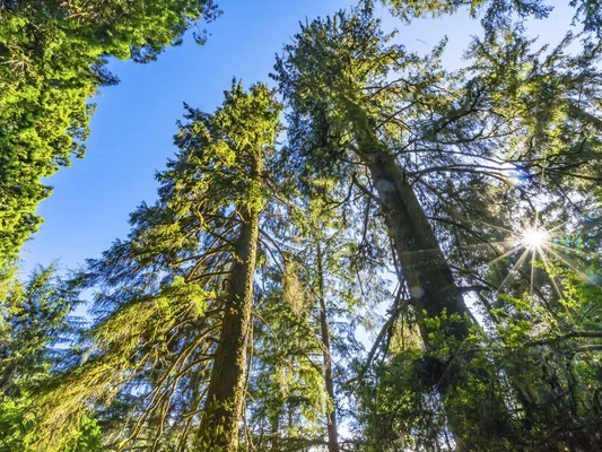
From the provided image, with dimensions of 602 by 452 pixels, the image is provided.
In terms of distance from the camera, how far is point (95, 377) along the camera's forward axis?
4.02 metres

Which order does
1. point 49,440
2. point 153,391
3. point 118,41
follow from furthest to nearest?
point 118,41
point 153,391
point 49,440

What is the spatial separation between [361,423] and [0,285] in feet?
56.1

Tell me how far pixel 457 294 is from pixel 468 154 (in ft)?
7.63

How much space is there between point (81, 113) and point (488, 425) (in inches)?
548

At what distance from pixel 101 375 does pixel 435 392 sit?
4.16 m

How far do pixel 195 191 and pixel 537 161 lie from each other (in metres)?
6.10

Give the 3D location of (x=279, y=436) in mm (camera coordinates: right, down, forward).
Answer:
(-549, 5299, 7768)

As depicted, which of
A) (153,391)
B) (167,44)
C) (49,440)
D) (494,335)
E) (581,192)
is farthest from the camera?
(167,44)

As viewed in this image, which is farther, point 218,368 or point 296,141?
point 296,141

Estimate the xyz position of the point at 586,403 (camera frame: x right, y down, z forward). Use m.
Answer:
(1.82, 1.14, 2.04)

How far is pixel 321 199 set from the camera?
6830 mm

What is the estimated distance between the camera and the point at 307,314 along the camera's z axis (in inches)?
342

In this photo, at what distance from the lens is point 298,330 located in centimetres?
749

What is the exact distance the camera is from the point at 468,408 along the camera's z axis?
7.58 feet

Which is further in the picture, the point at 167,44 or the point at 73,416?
the point at 167,44

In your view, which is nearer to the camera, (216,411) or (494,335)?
(494,335)

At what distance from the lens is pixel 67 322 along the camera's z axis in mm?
6181

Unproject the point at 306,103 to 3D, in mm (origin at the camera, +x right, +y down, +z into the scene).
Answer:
(107, -2470, 6241)

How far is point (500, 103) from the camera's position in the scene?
5266mm

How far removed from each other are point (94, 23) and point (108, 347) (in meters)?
8.46

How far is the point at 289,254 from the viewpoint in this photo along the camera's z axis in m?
8.28

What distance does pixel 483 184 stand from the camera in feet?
19.8
